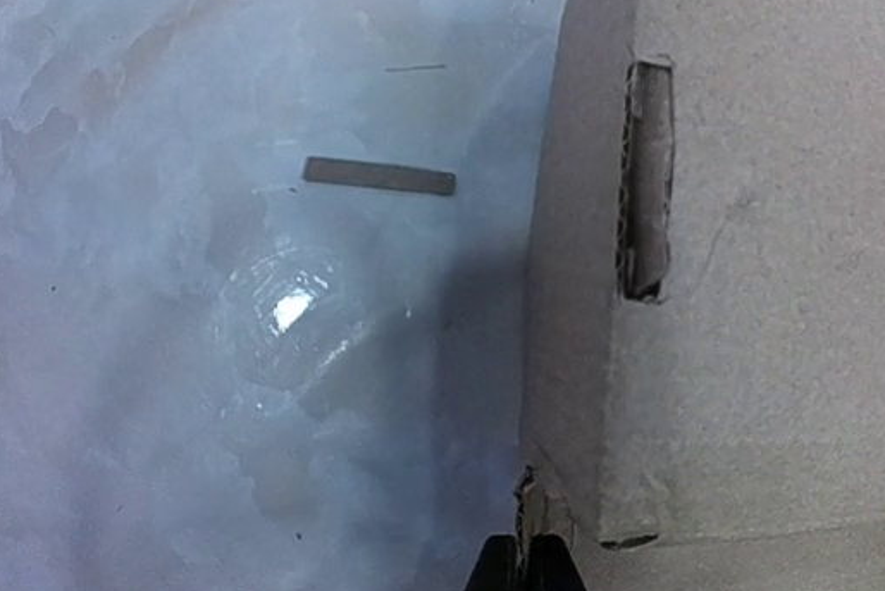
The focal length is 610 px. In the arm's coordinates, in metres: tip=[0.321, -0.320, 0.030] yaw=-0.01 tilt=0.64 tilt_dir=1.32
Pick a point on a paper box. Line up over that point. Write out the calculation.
Paper box: at (794, 348)
Going straight down, the gripper lands at: (503, 524)
Error right in the picture: about 0.030 m
Error up in the picture: about 0.034 m
Picture right, in the arm's axes = (cos(yaw), sin(yaw)) = (cos(-0.01), sin(-0.01)) = (1.000, -0.010)
Picture up, in the arm's axes = (-sin(yaw), cos(yaw)) = (0.010, 1.000)
Move = error right * picture right + error up * picture up = 0.030 * (1.000, -0.010) + 0.034 * (0.010, 1.000) = (0.030, 0.034) m
Target = tip + move = (0.321, -0.320) + (0.030, 0.034) = (0.351, -0.286) m
Distance to move = sqrt(0.030^2 + 0.034^2) = 0.045 m
Lined up to begin with (within 0.02 m)? 0.045 >= 0.02, so no
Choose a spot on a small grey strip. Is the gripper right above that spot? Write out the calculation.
Small grey strip: at (324, 169)
Going straight down, the gripper lands at: (503, 524)
Error right in the picture: about -0.036 m
Error up in the picture: about 0.071 m
Picture right, in the arm's axes = (cos(yaw), sin(yaw)) = (cos(-0.01), sin(-0.01)) = (1.000, -0.010)
Picture up, in the arm's axes = (-sin(yaw), cos(yaw)) = (0.010, 1.000)
Move = error right * picture right + error up * picture up = -0.036 * (1.000, -0.010) + 0.071 * (0.010, 1.000) = (-0.035, 0.071) m
Target = tip + move = (0.321, -0.320) + (-0.035, 0.071) = (0.286, -0.249) m
Distance to move = sqrt((-0.035)^2 + 0.071^2) = 0.079 m
Lined up (within 0.02 m)? 0.079 >= 0.02, so no
